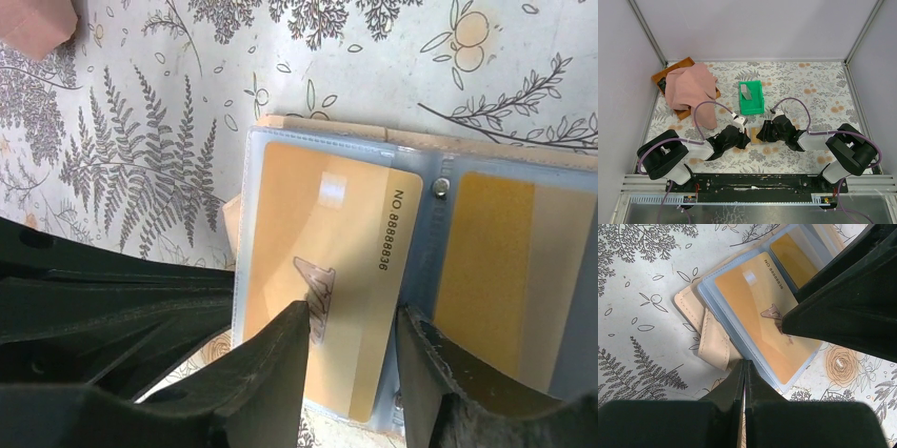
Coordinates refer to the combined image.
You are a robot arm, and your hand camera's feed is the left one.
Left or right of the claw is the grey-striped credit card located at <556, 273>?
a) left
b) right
b) right
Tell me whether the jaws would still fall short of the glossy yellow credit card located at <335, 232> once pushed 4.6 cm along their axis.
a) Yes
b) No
b) No
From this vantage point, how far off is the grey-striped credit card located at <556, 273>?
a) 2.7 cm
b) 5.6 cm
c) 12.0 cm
c) 12.0 cm
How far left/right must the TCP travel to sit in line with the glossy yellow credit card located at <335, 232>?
Left: 0.5 cm.
